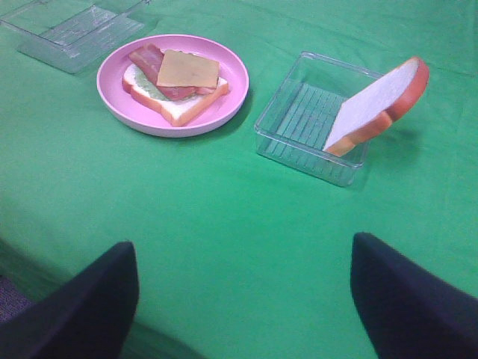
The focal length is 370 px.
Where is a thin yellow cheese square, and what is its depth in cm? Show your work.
Position in the image: (181, 69)
Opposite edges: (161, 67), (217, 77)
Span in the image = √((217 − 161)² + (77 − 67)²) = 57 px
Physical span ≈ 7.9 cm
Distance from the camera = focal length × physical span / span in the image = 370 × 7.9 / 57 = 51.3 cm
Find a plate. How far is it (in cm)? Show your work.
Position in the image: (142, 119)
Opposite edges: (97, 86), (248, 86)
Span in the image = 248 − 97 = 151 px
Physical span ≈ 20.0 cm
Distance from the camera = focal length × physical span / span in the image = 370 × 20.0 / 151 = 49.0 cm
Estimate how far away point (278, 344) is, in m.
0.332
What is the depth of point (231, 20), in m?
0.688
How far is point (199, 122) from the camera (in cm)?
50.0
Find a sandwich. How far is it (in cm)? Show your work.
Position in the image: (176, 84)
Opposite edges: (124, 73), (216, 99)
Span in the image = √((216 − 124)² + (99 − 73)²) = 96 px
Physical span ≈ 13.2 cm
Distance from the camera = focal length × physical span / span in the image = 370 × 13.2 / 96 = 50.9 cm
